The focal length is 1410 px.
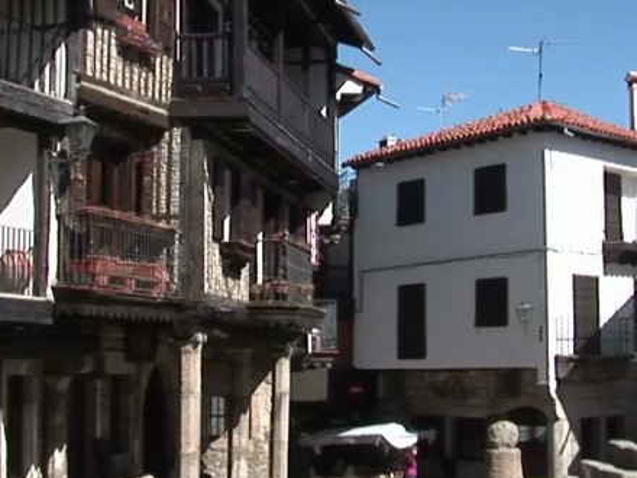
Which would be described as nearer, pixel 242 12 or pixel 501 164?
pixel 242 12

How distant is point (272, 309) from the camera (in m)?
23.5

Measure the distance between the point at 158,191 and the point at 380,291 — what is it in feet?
53.1

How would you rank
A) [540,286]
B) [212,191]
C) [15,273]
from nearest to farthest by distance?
[15,273] < [212,191] < [540,286]

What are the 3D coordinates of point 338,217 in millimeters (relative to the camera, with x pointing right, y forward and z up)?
(529, 38119, 568)

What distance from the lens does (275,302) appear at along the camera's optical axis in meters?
23.6

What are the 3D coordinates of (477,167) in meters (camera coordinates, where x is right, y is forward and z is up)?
(3.84, 34.16, 1.74)

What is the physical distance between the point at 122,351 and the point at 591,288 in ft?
46.3

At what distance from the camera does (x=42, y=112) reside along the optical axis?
18.1 meters

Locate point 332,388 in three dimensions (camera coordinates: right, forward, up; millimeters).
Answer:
(368, 37608, -3974)

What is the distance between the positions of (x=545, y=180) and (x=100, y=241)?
50.5 ft

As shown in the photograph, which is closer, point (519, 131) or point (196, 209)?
point (196, 209)

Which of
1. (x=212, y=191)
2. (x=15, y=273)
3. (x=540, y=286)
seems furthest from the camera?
(x=540, y=286)

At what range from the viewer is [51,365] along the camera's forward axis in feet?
67.5

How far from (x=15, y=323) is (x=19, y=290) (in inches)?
16.8

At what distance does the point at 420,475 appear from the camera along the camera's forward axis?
34.6m

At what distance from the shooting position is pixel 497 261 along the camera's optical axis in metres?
33.3

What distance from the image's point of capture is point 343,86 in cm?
3261

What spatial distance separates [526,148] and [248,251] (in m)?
11.6

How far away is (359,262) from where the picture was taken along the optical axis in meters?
37.1

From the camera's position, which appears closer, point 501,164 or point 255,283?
point 255,283

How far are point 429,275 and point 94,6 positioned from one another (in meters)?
17.1

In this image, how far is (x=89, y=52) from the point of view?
19480mm
